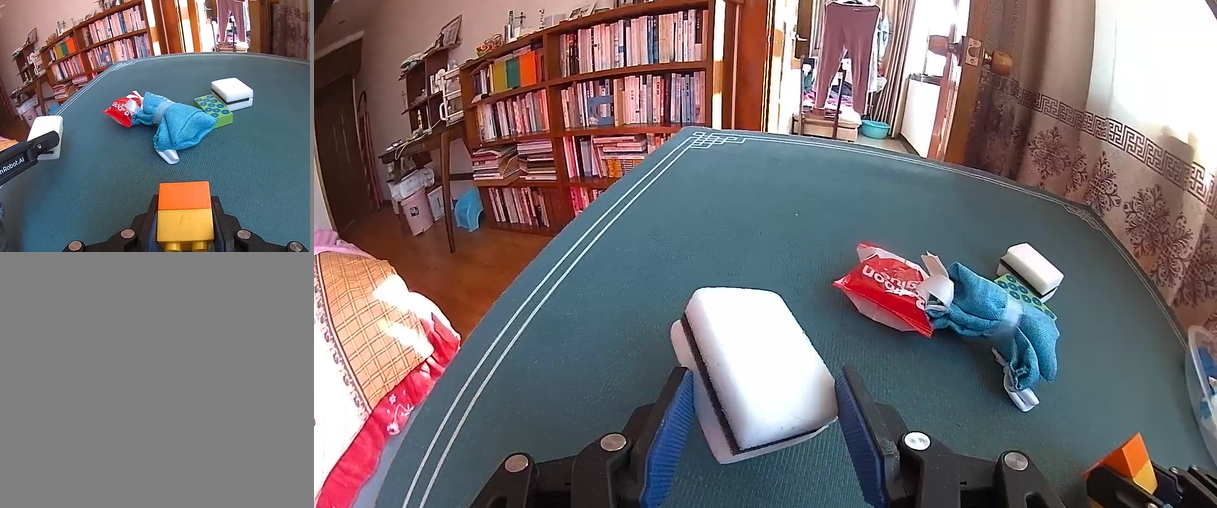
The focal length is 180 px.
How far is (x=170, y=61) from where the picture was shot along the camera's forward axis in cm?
48.0

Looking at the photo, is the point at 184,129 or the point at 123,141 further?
the point at 123,141

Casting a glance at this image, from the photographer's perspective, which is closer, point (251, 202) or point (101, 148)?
point (251, 202)

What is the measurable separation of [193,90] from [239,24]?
251.9 cm

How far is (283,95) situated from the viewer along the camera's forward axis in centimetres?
23.7

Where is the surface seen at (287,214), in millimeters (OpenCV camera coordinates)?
(105, 69, 99)

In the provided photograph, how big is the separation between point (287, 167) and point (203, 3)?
3.066 m

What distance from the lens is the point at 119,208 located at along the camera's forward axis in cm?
15.2

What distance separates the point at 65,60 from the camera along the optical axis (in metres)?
1.819

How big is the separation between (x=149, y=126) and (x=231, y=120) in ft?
0.363

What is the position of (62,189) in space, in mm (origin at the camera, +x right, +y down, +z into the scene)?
(-119, 73, 190)

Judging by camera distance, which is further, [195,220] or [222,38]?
[222,38]

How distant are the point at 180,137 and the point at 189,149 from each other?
26 mm

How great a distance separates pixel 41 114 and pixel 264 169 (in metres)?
3.338

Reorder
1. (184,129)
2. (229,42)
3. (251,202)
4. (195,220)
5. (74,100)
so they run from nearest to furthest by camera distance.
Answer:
(195,220) → (251,202) → (184,129) → (74,100) → (229,42)

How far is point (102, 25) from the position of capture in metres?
1.382

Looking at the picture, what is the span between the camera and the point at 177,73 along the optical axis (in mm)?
389

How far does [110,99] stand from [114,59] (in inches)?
52.08

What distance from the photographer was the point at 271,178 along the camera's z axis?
132mm

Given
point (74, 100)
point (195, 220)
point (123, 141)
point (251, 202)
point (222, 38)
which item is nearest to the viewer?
point (195, 220)

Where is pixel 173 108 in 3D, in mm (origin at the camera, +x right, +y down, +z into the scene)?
(20, -19, 192)

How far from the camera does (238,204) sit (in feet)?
0.403

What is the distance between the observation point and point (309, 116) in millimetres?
182
